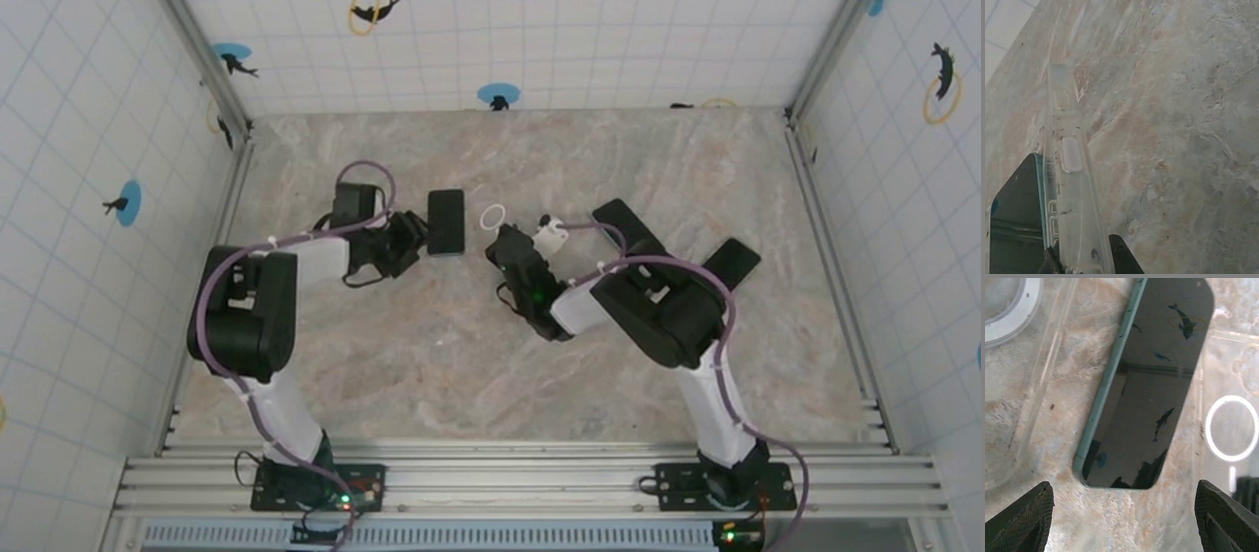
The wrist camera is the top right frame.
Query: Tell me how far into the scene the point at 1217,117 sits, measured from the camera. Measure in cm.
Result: 13.5 centimeters or so.
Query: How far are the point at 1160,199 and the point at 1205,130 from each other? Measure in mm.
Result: My estimate is 33 millimeters.
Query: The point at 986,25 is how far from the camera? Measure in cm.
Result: Maybe 40.1 centimeters.
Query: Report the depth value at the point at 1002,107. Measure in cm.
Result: It's about 35.5 centimeters away.
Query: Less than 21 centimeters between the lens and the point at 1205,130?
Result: Yes
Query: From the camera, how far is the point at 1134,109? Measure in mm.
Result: The camera is 177 millimeters from the point at 1134,109.
